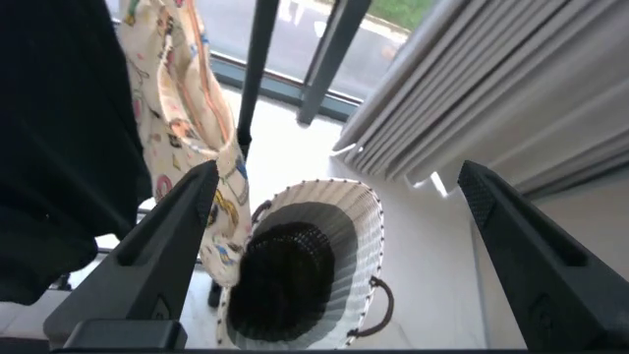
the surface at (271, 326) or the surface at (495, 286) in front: The surface at (271, 326)
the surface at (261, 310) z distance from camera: 1047mm
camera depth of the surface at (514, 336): 1171mm
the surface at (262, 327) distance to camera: 994mm
